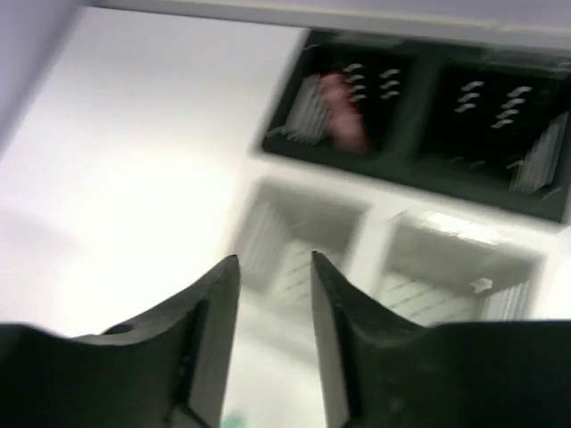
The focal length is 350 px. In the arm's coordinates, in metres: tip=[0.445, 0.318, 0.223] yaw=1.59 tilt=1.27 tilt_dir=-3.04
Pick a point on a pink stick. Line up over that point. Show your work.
Pink stick: pixel (343, 111)
Spot straight below the gripper: (342, 313)
Gap right in the image ≈ 0.026 m
Gap up in the image ≈ 0.152 m
Image right, in the arm's axes = (cos(yaw), sin(yaw)) = (cos(1.59), sin(1.59)) = (-0.019, 1.000)
Image up, in the arm's axes = (-sin(yaw), cos(yaw)) = (-1.000, -0.019)
Move = gap right × image right + gap up × image up = 0.026 × (-0.019, 1.000) + 0.152 × (-1.000, -0.019) = (-0.152, 0.023) m
Goal = tip + move = (0.445, 0.318) + (-0.152, 0.023) = (0.293, 0.341) m
Length of the move = √((-0.152)² + 0.023²) = 0.154 m
Lined up before moving (within 0.02 m)? 0.154 ≥ 0.02, so no
